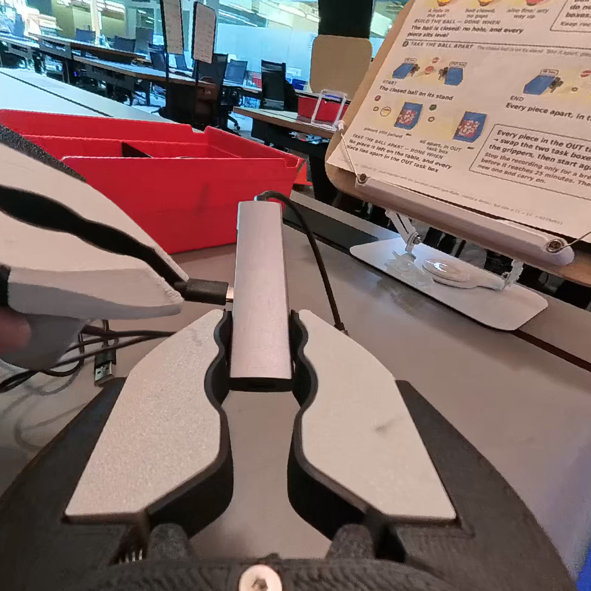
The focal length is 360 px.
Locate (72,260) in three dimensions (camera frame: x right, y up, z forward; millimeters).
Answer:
(-68, 11, 106)

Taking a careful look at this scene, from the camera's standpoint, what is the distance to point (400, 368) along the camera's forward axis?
0.308 meters

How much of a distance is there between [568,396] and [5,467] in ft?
1.350

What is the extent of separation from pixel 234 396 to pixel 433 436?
0.177 m

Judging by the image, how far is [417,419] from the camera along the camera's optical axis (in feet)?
0.271

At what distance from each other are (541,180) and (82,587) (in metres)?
0.417

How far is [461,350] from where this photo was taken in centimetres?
35.6

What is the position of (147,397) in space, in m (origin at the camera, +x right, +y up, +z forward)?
(-0.036, -0.025, 0.082)

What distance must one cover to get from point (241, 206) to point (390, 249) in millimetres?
411

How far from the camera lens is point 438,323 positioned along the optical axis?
1.300ft

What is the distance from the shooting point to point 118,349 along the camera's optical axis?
0.249m

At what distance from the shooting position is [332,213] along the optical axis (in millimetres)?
688

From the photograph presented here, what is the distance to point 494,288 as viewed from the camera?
0.498 meters

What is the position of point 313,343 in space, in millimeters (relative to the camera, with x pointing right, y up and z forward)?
(5, -15, 108)

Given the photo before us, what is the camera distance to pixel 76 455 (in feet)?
0.215

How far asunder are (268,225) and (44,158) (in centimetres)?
9.3

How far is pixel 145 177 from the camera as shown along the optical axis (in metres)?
0.334

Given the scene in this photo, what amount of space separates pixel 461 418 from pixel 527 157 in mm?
246
